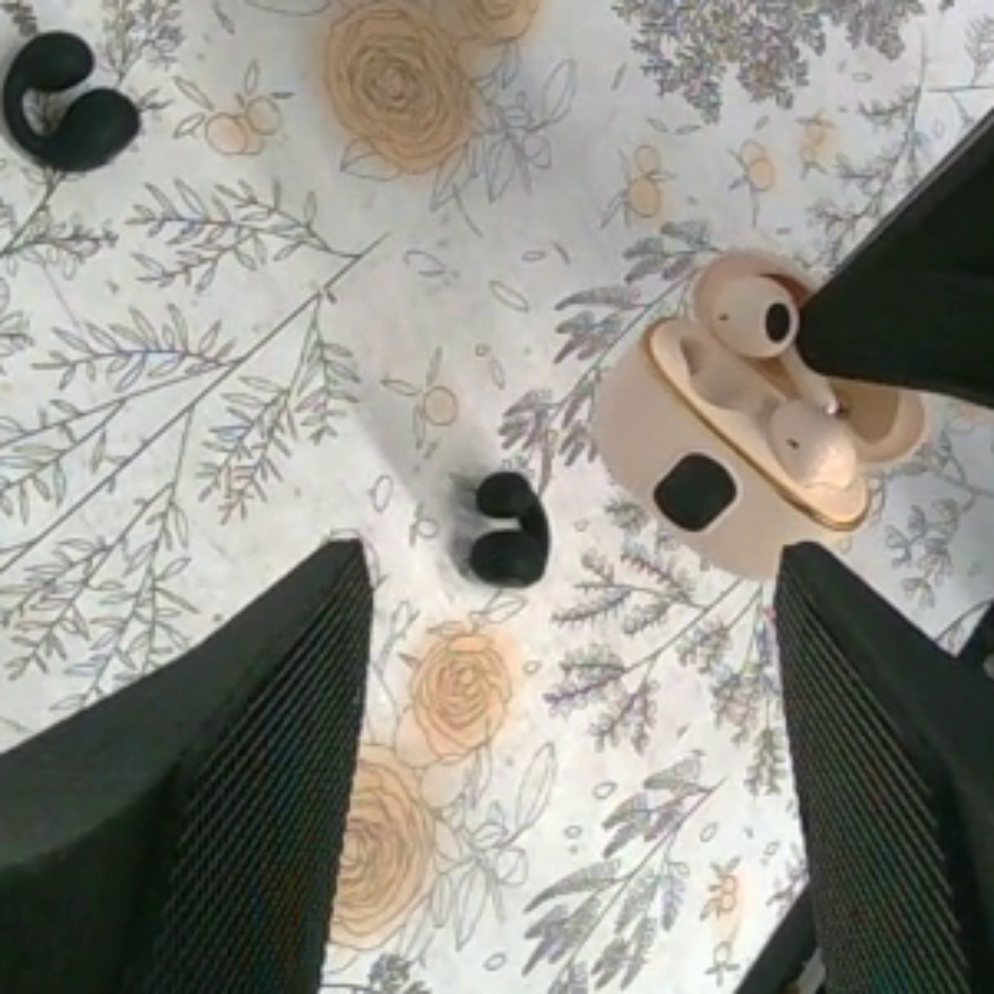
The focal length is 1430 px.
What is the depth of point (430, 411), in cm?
32.8
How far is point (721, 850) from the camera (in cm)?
36.6
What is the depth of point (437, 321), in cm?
33.3
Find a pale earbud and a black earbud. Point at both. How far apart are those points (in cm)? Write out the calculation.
Pale earbud: pixel (810, 440), depth: about 26.1 cm
Black earbud: pixel (80, 143), depth: about 27.4 cm
Gap in the image plane: about 15.0 cm
Depth gap = 27.4 - 26.1 = 1.3 cm
Straight-line distance = sqrt(gap in the image plane^2 + depth gap^2) = sqrt(15.0^2 + 1.3^2) = 15.1 cm
